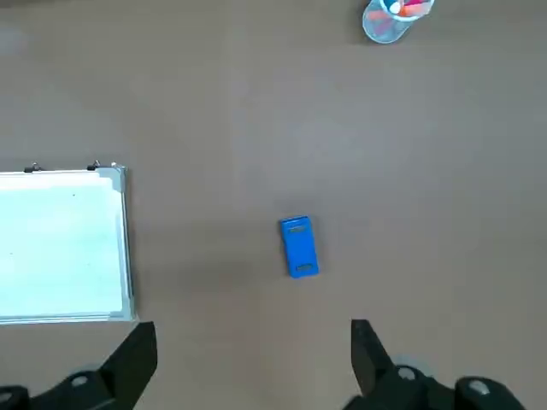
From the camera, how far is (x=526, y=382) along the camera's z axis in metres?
0.658

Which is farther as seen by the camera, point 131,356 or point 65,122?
point 65,122

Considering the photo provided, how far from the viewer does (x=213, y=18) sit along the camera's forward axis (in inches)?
23.59

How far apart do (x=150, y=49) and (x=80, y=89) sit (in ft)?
0.494

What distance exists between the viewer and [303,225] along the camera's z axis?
600 millimetres

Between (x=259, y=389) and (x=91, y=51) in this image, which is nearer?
(x=91, y=51)

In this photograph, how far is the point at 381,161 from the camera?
62.1 centimetres

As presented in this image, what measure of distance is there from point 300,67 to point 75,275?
58.2 cm

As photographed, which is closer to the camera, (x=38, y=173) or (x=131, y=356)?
(x=131, y=356)

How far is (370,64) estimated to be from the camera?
60.6cm

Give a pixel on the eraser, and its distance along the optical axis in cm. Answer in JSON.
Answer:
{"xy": [297, 247], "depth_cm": 60.3}

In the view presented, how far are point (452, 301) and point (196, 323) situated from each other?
50.5cm

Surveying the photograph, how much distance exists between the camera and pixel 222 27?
0.601m

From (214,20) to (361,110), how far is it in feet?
1.037

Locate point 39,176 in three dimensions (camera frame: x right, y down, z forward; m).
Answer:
(-0.440, -0.057, 0.615)

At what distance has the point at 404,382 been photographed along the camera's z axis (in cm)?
9.2

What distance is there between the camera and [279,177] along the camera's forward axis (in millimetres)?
625

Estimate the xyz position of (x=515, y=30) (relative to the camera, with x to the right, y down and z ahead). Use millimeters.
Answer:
(439, -321, 599)
